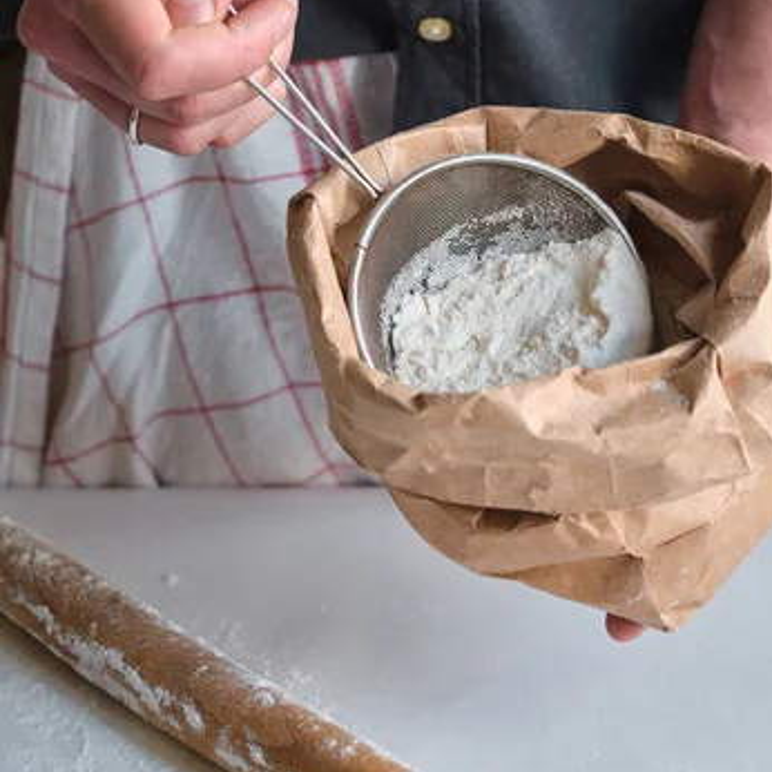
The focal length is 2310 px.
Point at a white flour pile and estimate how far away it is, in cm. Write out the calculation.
Pixel: (520, 315)
Opposite edges: (391, 340), (648, 291)
Apparent size = √((648 − 391)² + (340 − 291)²) = 262 px
Physical size ≈ 7.4 cm
Distance = focal length × physical size / apparent size = 2310 × 7.4 / 262 = 65.2 cm
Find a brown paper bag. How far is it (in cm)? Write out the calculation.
Pixel: (587, 433)
Opposite edges: (387, 143), (739, 558)
Apparent size = √((739 − 387)² + (558 − 143)²) = 544 px
Physical size ≈ 14.7 cm
Distance = focal length × physical size / apparent size = 2310 × 14.7 / 544 = 62.4 cm
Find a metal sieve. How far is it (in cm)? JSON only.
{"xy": [442, 213], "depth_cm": 68.2}
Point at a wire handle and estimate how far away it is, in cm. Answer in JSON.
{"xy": [282, 110], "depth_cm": 64.3}
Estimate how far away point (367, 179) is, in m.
0.667
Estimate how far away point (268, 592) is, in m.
0.769
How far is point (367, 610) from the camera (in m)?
0.757
